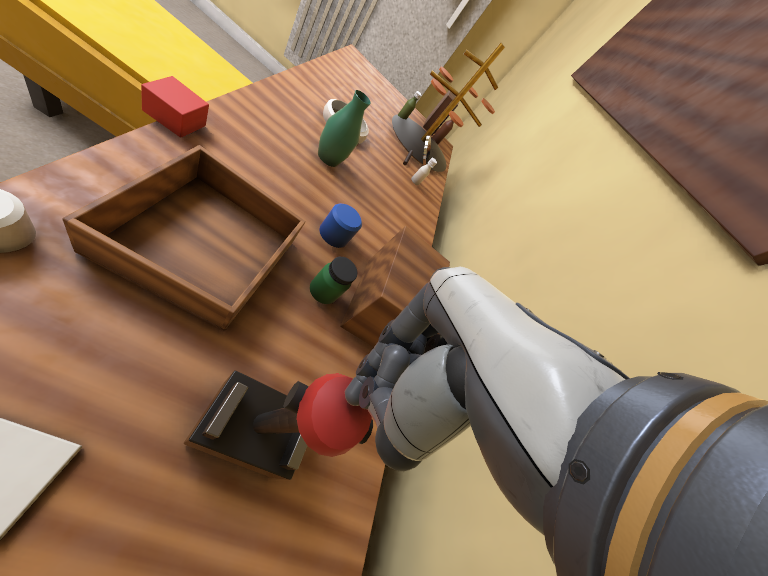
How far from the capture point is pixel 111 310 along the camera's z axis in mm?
345

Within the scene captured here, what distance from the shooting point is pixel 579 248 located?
1.843ft

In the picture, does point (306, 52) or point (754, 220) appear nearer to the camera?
point (754, 220)

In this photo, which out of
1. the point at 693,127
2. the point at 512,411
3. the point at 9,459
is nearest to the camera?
the point at 512,411

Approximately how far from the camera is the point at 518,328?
0.284 ft

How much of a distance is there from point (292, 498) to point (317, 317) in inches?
10.53

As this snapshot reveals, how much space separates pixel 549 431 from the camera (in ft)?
0.206

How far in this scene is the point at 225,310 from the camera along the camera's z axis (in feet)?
1.183

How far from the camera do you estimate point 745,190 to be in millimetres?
368

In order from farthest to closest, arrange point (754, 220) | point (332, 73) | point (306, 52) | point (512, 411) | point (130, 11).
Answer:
1. point (306, 52)
2. point (130, 11)
3. point (332, 73)
4. point (754, 220)
5. point (512, 411)

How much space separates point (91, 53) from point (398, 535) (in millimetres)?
1657

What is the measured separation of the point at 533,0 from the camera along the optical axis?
168.3cm

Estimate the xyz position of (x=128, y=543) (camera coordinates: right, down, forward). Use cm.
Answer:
(-25.4, 25.4, 27.4)

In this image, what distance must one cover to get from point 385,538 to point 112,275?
0.645 meters

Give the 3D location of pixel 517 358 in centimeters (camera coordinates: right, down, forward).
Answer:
(3.7, 1.9, 7.6)

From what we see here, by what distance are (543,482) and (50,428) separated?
0.440 m

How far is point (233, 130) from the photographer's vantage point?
0.595 m

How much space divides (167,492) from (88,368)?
0.165 metres

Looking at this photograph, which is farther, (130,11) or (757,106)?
(130,11)

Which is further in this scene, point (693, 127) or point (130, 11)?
point (130, 11)

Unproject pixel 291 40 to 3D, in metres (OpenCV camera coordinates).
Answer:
(-0.670, -1.793, 2.003)

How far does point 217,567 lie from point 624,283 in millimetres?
668

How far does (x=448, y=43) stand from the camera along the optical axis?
1.807 meters
